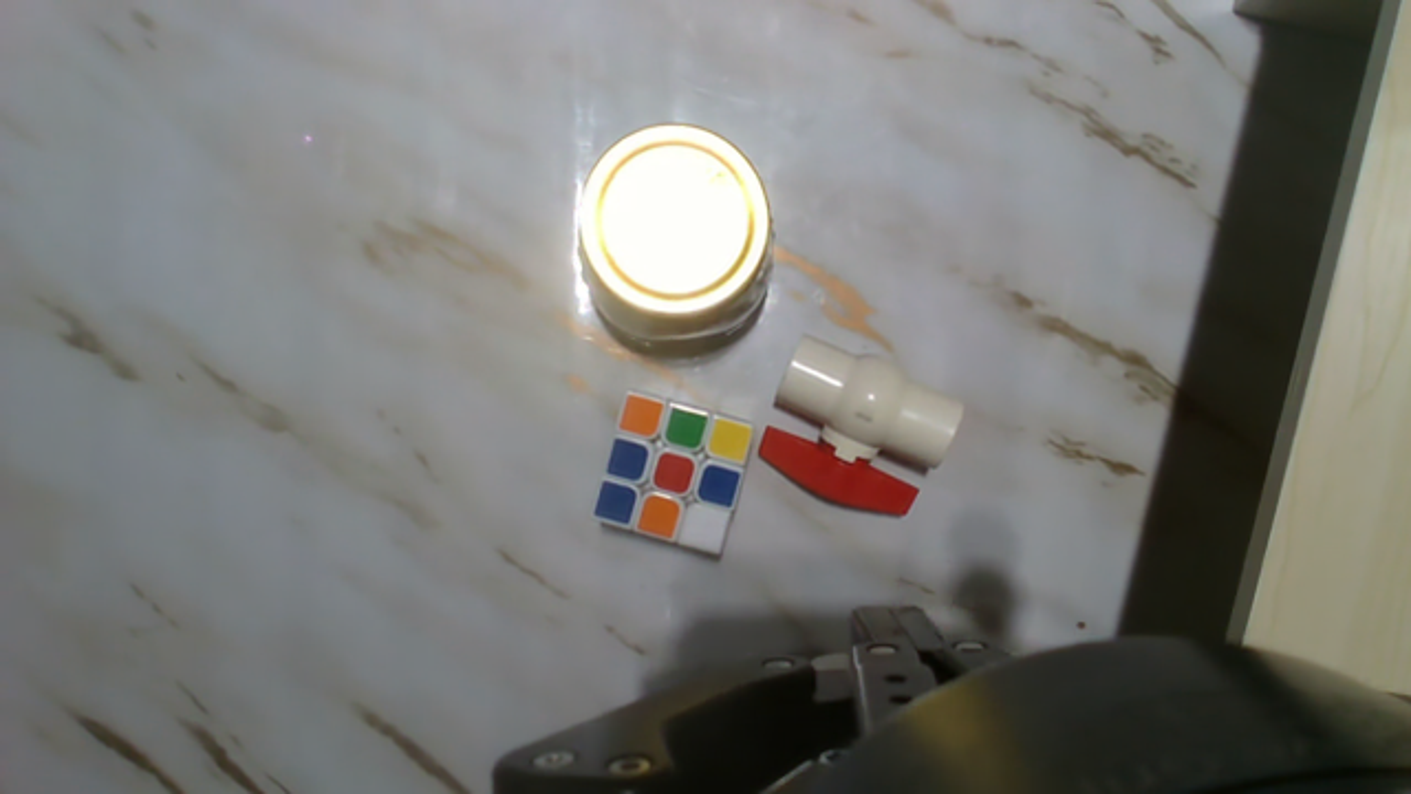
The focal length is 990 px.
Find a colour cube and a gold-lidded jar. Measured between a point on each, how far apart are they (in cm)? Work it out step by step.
Colour cube: pixel (669, 495), depth ~ 39.9 cm
Gold-lidded jar: pixel (673, 201), depth ~ 36.7 cm
Gap across the image ~ 11.1 cm
Depth gap = 39.9 - 36.7 = 3.2 cm
Total distance = sqrt(gap across the image**2 + depth gap**2) = sqrt(11.1**2 + 3.2**2) = 11.6 cm
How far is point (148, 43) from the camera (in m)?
0.45
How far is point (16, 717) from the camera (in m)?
0.44
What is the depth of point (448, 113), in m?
0.45
